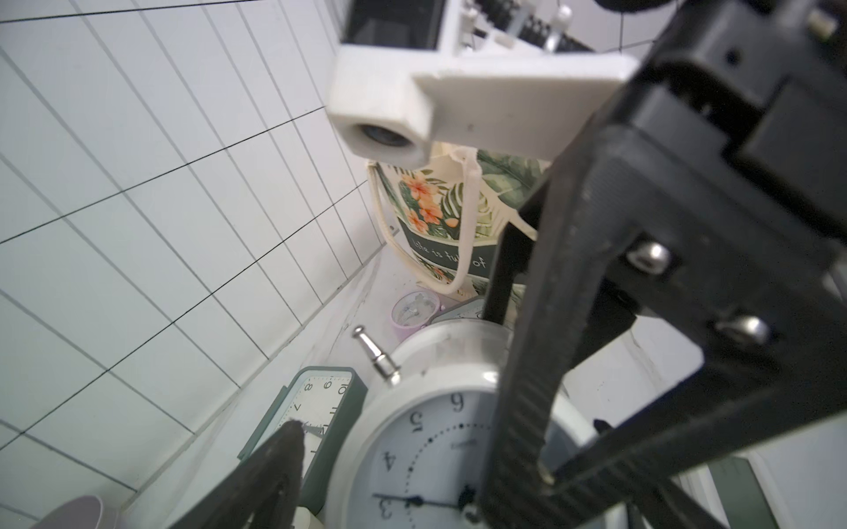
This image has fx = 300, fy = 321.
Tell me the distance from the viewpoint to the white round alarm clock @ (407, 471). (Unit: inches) Seen from the camera, the white round alarm clock @ (407, 471) lies at a depth of 4 in.
